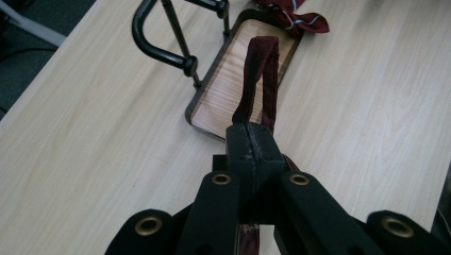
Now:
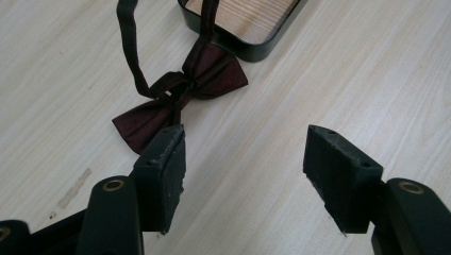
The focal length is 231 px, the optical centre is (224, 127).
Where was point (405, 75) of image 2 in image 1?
[354, 142]
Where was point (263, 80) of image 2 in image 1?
hidden
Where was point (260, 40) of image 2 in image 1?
hidden
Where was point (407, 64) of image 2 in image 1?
[354, 133]
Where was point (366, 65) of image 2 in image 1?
[325, 138]
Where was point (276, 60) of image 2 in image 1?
hidden
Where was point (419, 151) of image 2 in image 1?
[371, 198]
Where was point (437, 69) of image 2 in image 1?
[375, 134]
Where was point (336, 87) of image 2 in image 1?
[306, 159]
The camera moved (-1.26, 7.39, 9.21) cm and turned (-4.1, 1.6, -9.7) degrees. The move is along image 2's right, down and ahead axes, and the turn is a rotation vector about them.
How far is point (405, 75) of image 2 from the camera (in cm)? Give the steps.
Match in image 1: (354, 142)
Lens distortion: small
Without the rotation = (354, 142) rotated by (4.1, -1.6, 9.7) degrees = (342, 146)
Shift in y = 146 - 75 = 71 px
Pixels from centre = 146 - 127 = 19 px
Depth = (focal length × move down - pixels from centre × move ahead) / shift = (231 × 7.39 - 19 × 9.21) / 71 = (1707.09 - 174.99) / 71 = 1532.1 / 71 = 21.6 cm
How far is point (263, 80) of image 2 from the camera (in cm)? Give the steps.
Match in image 1: hidden, so can't triangulate
Estimated depth ≈ 21.6 cm
